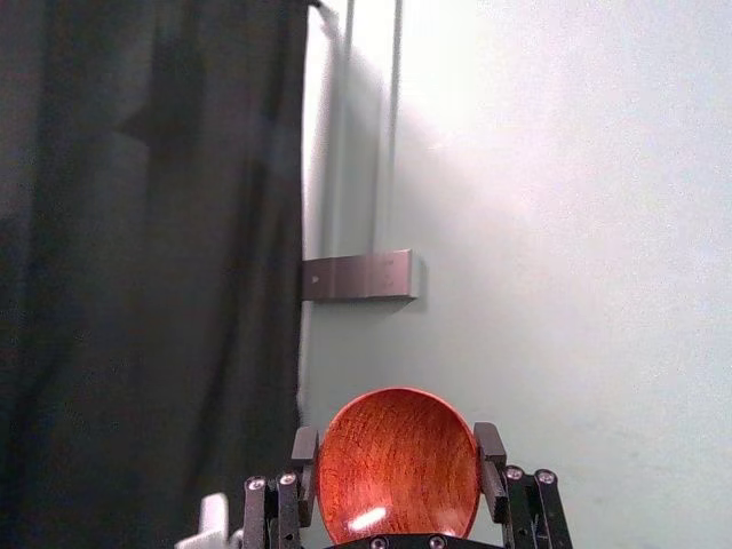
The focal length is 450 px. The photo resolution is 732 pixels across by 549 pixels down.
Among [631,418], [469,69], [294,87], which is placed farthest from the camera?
[294,87]

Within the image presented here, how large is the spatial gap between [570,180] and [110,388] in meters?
0.813

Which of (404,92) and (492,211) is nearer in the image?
(492,211)

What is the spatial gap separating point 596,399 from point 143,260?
75.7 cm

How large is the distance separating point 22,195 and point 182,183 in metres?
0.241

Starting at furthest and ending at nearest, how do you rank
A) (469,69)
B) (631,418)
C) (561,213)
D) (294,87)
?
(294,87) → (469,69) → (561,213) → (631,418)

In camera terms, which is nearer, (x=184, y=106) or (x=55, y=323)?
(x=55, y=323)

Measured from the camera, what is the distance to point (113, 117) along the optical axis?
0.762m

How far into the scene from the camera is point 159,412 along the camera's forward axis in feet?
2.571

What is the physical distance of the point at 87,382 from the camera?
2.369 feet

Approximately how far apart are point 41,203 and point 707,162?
0.965m

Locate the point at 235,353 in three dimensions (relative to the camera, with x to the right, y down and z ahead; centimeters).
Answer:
(-25.2, 15.2, 87.1)

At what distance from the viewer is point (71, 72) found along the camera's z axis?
2.399 ft

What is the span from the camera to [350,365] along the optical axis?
0.885 meters

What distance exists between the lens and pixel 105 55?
0.765m

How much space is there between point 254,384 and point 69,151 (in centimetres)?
51.7

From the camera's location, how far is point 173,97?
32.64 inches

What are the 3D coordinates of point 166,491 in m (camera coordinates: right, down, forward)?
(-0.348, 0.378, 0.781)

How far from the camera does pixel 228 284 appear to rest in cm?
86.2

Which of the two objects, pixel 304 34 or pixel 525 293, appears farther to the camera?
pixel 304 34

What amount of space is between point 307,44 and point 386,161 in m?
0.344

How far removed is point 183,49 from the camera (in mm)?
844

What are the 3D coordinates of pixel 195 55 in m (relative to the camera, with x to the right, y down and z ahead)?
(-0.326, -0.422, 0.857)
